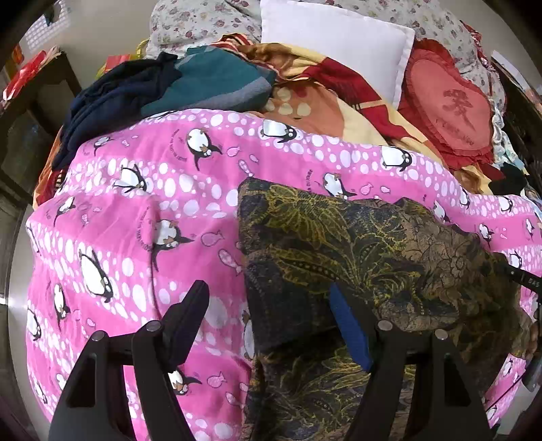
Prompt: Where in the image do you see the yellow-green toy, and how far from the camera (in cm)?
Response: not in frame

Prompt: Distance of the point at column 245, row 322 from the lens in cm?
Response: 14

Prompt: Give a pixel on a pink penguin blanket, and its distance along the optical axis in cm.
Response: column 136, row 204, 19 cm

Prompt: What's the z-distance of the point at column 375, row 99 from the camera in cm?
Response: 32

